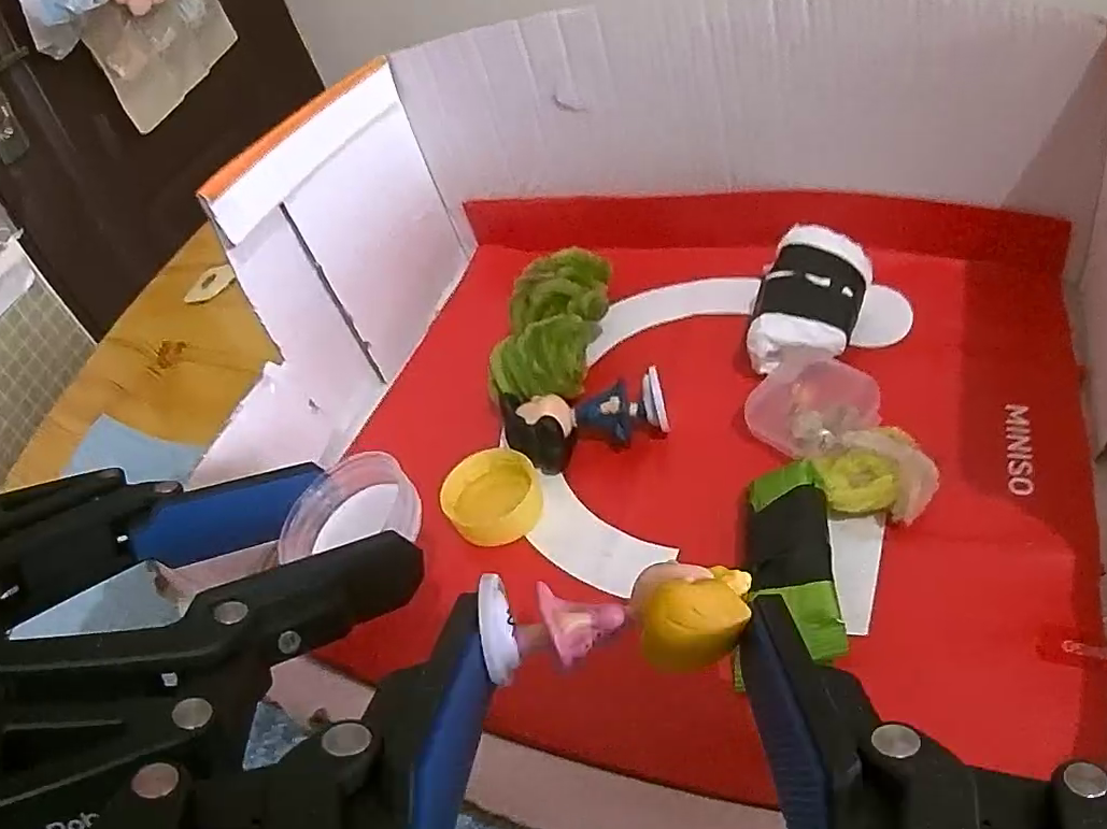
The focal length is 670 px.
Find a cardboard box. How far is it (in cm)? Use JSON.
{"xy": [1090, 234], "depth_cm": 18.6}
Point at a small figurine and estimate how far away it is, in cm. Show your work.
Location: (606, 410)
Opposite edges: (579, 426), (664, 398)
Size in the image = sqrt((664 - 579)^2 + (426 - 398)^2) = 89 px
True size: about 2.7 cm
Distance = focal length * true size / size in the image = 670 * 2.7 / 89 = 20.3 cm
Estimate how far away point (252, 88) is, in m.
1.15
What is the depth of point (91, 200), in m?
0.86
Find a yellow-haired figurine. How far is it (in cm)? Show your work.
Location: (689, 613)
Opposite edges: (633, 617), (750, 617)
Size in the image = 750 - 633 = 117 px
True size: about 2.0 cm
Distance = focal length * true size / size in the image = 670 * 2.0 / 117 = 11.5 cm
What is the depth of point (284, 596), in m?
0.12
